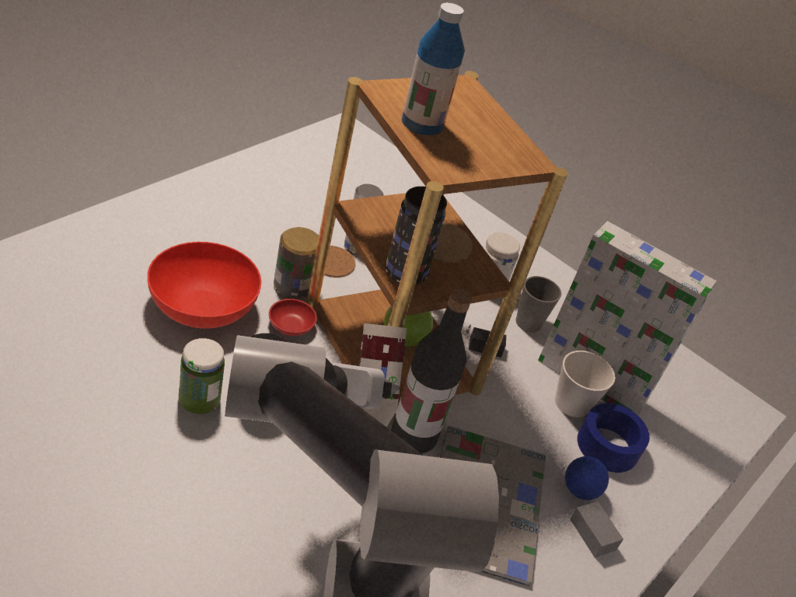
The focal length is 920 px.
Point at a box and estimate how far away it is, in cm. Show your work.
Position in the image: (627, 312)
Edges: (569, 290), (676, 350)
Size in the image = √((676 − 569)² + (350 − 290)²) = 123 px
Physical size ≈ 19.6 cm
Depth = focal length × physical size ÷ size in the image = 920 × 19.6 ÷ 123 = 146.6 cm
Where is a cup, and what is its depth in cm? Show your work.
Position in the image: (536, 302)
Edges: (523, 328), (547, 279)
Size in the image = √((547 − 523)² + (328 − 279)²) = 55 px
Physical size ≈ 10.1 cm
Depth = focal length × physical size ÷ size in the image = 920 × 10.1 ÷ 55 = 168.9 cm
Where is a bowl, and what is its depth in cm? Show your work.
Position in the image: (292, 316)
Edges: (269, 317), (316, 317)
Size in the image = 316 − 269 = 47 px
Physical size ≈ 8.1 cm
Depth = focal length × physical size ÷ size in the image = 920 × 8.1 ÷ 47 = 158.6 cm
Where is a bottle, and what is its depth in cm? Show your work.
Position in the image: (435, 73)
Edges: (415, 62), (457, 74)
Size in the image = √((457 − 415)² + (74 − 62)²) = 44 px
Physical size ≈ 5.8 cm
Depth = focal length × physical size ÷ size in the image = 920 × 5.8 ÷ 44 = 121.3 cm
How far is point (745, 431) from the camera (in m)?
1.615
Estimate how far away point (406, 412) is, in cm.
138.3
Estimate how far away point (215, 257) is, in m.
1.603
